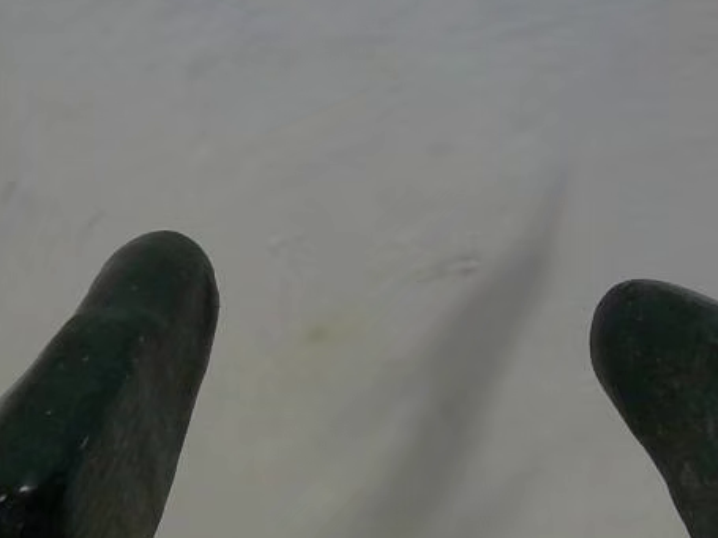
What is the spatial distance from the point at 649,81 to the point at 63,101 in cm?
20.1

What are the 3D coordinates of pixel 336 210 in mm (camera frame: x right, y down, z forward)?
(-9, -23, 248)

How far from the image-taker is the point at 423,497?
390mm

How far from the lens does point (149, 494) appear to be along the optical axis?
7.6 cm

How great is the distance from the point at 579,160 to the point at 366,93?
0.088 meters

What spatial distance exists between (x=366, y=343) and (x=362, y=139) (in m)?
0.106

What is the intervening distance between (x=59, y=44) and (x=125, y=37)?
0.067ft

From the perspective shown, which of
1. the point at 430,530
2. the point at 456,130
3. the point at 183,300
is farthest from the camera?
the point at 430,530

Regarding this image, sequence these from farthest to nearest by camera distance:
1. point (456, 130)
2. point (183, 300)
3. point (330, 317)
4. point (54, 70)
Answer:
point (330, 317) → point (456, 130) → point (54, 70) → point (183, 300)

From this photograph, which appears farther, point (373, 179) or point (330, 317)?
point (330, 317)

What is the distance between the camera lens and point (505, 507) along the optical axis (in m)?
0.406

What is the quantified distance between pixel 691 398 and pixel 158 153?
0.630 ft

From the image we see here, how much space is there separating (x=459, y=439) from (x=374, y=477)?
0.180 ft

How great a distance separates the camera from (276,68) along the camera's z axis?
209 millimetres

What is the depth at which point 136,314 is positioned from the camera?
0.076m

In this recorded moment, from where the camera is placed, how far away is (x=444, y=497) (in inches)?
15.44

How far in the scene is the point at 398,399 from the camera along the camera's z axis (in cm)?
32.7

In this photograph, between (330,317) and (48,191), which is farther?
(330,317)

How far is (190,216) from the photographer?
24.2 centimetres

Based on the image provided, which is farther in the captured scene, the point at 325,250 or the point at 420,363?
the point at 420,363

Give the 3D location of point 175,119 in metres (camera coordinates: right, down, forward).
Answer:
(-0.062, -0.051, 0.217)

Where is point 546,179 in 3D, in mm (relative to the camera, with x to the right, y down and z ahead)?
(74, -35, 249)

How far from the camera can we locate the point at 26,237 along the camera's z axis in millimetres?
241
